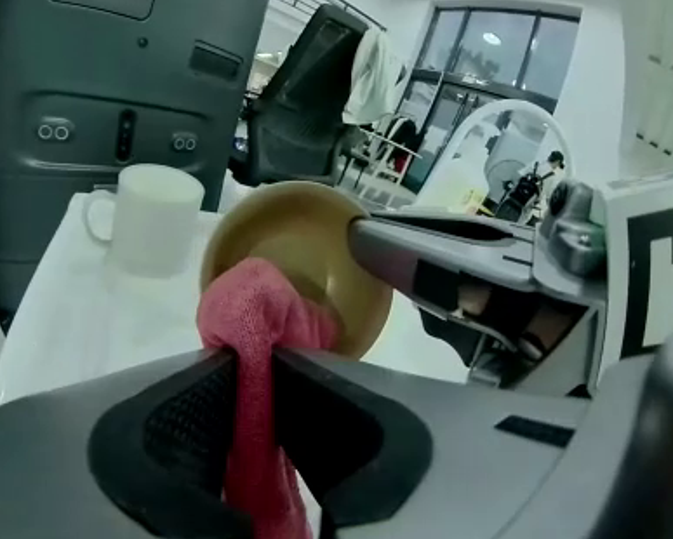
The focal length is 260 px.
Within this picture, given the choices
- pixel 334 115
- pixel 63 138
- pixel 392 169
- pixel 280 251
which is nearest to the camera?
pixel 280 251

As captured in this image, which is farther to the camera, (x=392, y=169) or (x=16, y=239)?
(x=392, y=169)

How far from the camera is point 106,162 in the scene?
0.994ft

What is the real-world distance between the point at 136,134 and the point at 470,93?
6516mm

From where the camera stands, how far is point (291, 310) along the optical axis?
0.414 feet

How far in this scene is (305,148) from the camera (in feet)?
3.117

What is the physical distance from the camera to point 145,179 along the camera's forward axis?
185 mm

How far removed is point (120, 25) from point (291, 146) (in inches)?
28.45

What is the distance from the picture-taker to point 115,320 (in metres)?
0.170

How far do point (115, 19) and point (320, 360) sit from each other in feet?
1.583

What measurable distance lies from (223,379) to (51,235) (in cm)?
50.2

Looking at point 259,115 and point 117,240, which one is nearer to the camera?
point 117,240

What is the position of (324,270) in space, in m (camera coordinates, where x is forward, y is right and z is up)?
(0.186, -0.008, -0.001)

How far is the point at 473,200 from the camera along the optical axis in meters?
0.473

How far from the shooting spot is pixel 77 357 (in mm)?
129

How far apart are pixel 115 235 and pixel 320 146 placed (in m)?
0.965

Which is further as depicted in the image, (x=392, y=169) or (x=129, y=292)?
(x=392, y=169)

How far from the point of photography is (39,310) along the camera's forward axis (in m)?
0.118

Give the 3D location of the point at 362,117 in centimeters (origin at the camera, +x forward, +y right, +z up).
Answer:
(78.4, 10.7, 48.3)

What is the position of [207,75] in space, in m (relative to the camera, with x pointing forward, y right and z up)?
(0.356, -0.216, 0.355)

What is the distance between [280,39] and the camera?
144.12 inches

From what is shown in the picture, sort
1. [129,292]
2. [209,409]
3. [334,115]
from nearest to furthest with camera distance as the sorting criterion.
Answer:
1. [209,409]
2. [129,292]
3. [334,115]

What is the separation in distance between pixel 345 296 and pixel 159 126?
1.427 ft
